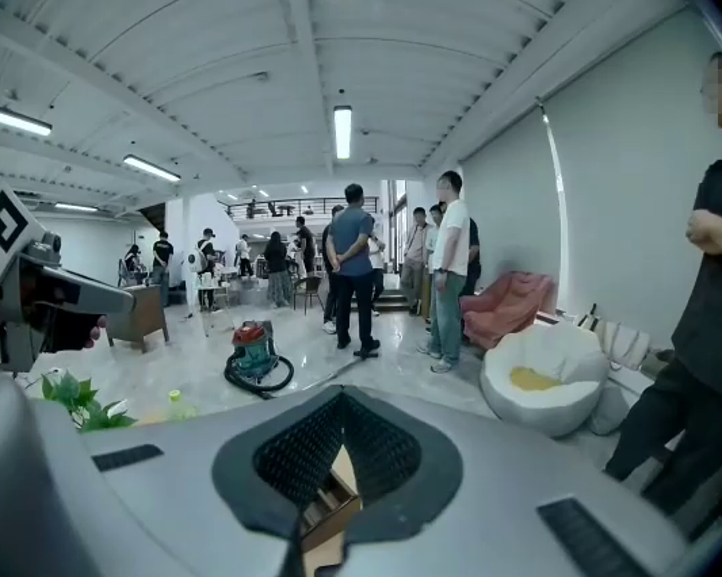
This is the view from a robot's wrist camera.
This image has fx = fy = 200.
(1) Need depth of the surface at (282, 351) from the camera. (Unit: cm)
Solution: Approximately 211.0 centimetres.
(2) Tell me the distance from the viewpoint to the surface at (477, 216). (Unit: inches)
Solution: Approximately 108.0 inches.
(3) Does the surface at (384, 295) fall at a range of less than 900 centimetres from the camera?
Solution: Yes.
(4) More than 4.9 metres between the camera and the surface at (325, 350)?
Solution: No.
